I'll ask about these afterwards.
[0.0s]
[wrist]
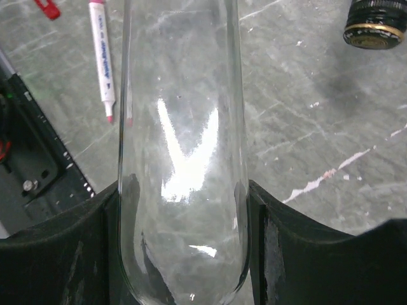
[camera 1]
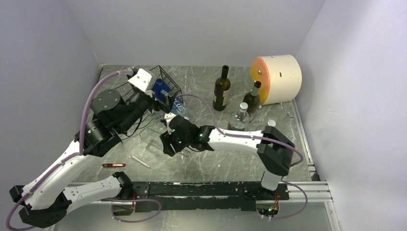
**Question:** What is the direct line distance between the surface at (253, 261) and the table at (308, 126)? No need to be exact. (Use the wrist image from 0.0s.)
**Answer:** Looks like 13 cm.

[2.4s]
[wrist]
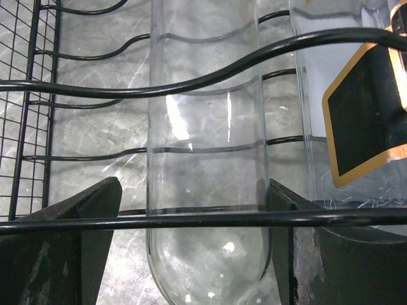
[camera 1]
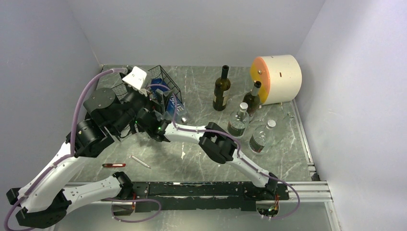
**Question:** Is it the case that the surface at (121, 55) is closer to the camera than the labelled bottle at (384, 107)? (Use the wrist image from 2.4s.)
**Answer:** No

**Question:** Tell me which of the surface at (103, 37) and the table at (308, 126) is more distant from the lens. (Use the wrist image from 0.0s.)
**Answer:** The surface at (103, 37), by depth.

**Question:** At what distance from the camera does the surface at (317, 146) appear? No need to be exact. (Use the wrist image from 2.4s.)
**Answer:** Around 16 cm.

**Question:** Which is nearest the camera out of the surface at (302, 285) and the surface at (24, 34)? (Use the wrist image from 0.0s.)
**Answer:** Closer: the surface at (302, 285)

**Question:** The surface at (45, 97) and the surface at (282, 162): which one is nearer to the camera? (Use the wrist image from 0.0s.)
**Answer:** The surface at (282, 162) is in front.

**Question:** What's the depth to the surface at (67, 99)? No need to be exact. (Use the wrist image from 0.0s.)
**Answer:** Estimated at 27 cm.

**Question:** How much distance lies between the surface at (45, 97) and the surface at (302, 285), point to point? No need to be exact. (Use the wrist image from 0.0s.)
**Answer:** About 30 cm.

